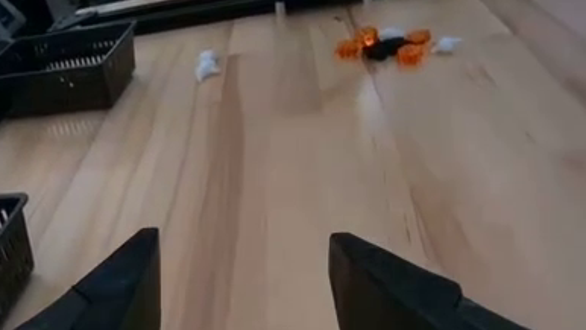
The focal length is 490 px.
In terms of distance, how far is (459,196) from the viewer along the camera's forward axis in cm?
31.8

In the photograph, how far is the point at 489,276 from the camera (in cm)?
26.8

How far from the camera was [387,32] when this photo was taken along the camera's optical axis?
0.508 metres

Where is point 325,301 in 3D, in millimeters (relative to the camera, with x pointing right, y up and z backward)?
(16, -72, -264)

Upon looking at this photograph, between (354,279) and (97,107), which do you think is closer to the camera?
(354,279)

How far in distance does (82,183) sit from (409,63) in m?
0.307

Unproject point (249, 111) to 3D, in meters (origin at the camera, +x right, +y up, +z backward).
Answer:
(-0.039, 0.047, -0.436)

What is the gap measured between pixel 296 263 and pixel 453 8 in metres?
0.397

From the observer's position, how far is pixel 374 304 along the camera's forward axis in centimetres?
8.7

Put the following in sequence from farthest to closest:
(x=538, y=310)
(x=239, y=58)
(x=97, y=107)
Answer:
(x=239, y=58) > (x=97, y=107) > (x=538, y=310)

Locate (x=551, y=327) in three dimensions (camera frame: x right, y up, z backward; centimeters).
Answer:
(11.7, -7.4, -24.0)

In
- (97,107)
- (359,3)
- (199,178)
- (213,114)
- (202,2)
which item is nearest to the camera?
(199,178)

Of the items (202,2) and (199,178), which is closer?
(199,178)

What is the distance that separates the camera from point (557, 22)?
0.500 m

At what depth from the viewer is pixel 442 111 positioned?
1.311 feet

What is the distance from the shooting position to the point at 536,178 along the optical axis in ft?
1.063

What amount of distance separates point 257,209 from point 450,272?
12.4 centimetres

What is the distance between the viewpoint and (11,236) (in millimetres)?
268

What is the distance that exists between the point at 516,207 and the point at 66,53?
1.592 feet

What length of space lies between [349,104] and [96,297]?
1.222 feet

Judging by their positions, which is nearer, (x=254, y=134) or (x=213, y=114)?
(x=254, y=134)

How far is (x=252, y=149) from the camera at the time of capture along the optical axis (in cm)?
38.8

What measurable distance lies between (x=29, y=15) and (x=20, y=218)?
2832 millimetres
